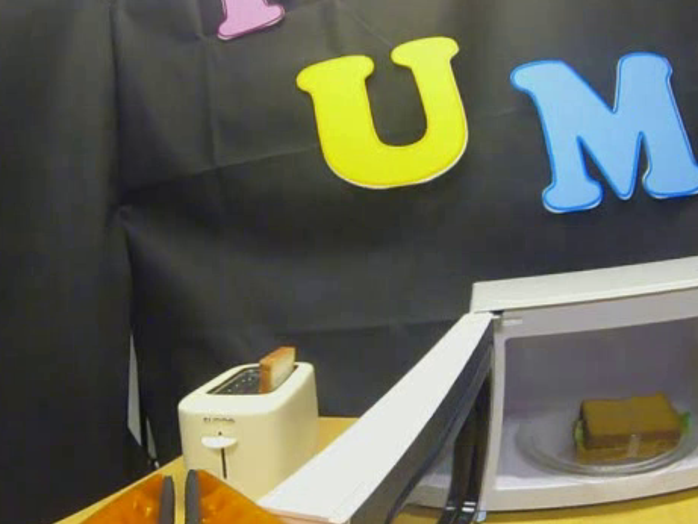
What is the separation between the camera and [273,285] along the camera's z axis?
0.964 meters

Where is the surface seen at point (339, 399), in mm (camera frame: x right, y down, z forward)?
(-7, 300, 931)

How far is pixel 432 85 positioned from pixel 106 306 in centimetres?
83.2

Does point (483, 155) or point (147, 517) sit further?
point (483, 155)

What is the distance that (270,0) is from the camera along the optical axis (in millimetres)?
971

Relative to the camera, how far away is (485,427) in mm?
424

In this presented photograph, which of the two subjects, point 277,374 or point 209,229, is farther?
point 209,229

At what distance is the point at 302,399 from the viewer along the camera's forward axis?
0.584 m

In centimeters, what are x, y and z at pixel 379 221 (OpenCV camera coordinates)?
(5.8, -8.3, 90.9)

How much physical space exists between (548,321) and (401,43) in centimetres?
72.1

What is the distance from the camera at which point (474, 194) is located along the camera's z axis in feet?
2.815

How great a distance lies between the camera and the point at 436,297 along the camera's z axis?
879mm

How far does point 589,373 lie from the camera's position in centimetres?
58.9

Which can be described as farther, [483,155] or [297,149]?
[297,149]

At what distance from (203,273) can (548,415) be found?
0.735 metres

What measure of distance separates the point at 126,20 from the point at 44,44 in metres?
0.300

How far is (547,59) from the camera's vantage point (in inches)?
31.67
